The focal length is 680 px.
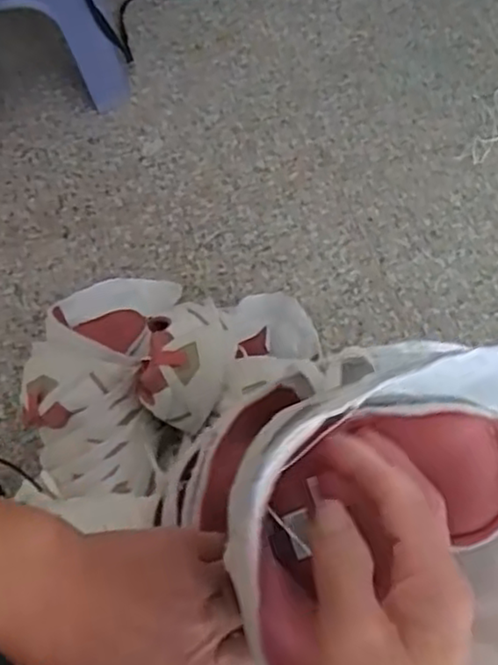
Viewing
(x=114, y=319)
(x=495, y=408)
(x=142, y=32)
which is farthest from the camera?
(x=142, y=32)

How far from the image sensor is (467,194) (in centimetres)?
107.7

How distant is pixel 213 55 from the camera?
1189 mm

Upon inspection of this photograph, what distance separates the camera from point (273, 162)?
110.3 cm

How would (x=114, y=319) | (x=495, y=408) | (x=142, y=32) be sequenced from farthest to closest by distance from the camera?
(x=142, y=32)
(x=114, y=319)
(x=495, y=408)

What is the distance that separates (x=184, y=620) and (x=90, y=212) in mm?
813

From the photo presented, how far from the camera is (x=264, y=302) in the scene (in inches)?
36.60

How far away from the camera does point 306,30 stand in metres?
1.214

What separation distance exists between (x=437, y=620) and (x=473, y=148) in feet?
3.263

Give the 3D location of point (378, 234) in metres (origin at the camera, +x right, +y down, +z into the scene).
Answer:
(0.203, -0.156, 1.043)

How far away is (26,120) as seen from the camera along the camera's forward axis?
1119 mm

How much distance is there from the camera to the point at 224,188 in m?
1.077

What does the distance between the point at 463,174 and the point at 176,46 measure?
0.555m

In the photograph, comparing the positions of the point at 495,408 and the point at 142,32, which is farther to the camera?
the point at 142,32

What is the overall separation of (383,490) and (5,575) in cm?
17.2

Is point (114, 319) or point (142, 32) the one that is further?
point (142, 32)

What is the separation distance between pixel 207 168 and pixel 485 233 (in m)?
0.454

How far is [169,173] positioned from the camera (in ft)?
3.522

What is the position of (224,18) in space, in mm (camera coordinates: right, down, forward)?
(-46, -597, 1226)

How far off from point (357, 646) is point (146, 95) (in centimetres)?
104.8

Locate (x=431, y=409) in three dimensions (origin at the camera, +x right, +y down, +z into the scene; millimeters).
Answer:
(89, 36, 334)

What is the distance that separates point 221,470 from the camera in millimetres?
399
